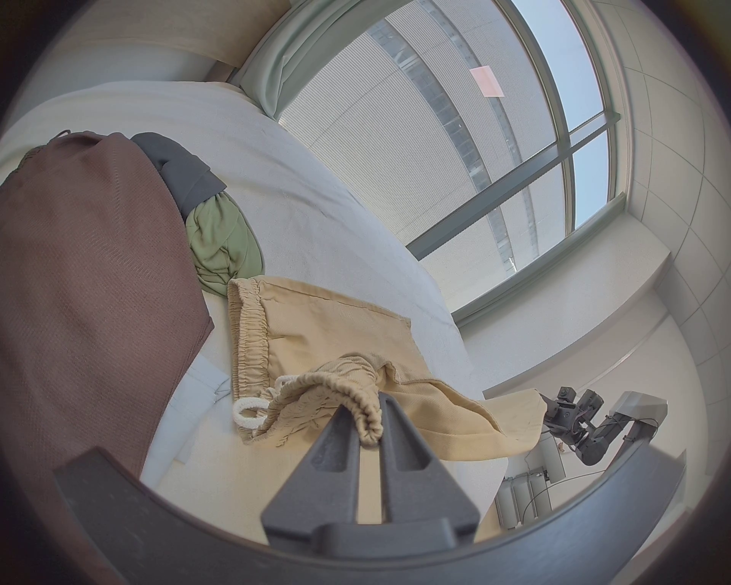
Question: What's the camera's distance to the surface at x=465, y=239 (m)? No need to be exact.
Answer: 1.46 meters.

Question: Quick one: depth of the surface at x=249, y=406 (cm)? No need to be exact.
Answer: 13 centimeters.

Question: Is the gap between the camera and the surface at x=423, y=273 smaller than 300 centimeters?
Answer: Yep.

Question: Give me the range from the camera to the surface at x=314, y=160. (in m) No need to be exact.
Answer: 0.80 meters.

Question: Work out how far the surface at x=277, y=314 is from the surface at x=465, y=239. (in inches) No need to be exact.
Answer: 64 inches.

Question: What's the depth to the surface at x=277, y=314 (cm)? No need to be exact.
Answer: 20 centimeters.

